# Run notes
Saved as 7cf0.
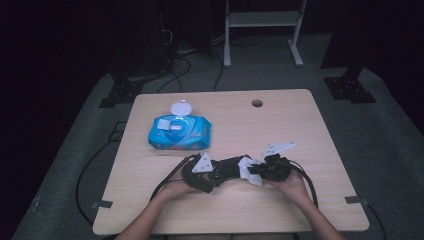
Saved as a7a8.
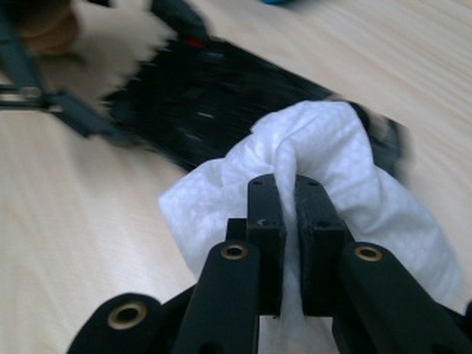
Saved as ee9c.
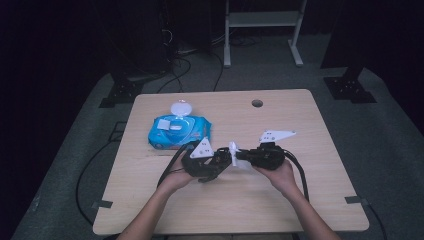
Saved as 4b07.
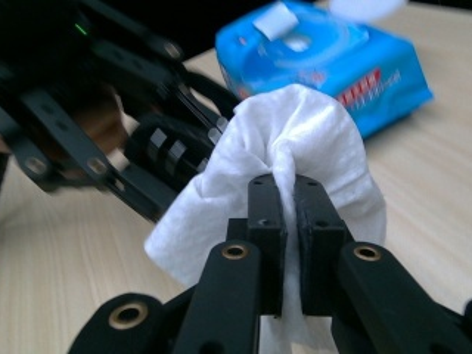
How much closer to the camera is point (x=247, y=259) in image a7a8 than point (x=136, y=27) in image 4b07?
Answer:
9.8 cm
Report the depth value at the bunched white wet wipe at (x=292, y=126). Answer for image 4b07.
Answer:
10.8 cm
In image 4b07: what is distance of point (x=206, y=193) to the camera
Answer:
10.2 cm
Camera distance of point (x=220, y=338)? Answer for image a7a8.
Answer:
4.7 cm
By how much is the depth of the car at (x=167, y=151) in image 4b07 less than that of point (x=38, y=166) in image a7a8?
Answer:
5.3 cm
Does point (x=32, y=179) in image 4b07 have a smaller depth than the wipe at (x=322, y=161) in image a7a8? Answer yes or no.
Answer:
no
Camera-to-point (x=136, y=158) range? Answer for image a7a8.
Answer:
18.4 cm
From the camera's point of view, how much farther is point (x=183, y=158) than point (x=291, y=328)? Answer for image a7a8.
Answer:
6.3 cm
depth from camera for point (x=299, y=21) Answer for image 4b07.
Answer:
34.3 cm
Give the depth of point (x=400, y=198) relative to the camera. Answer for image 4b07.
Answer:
22.5 cm
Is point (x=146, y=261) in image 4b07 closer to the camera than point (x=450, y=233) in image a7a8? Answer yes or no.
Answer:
no
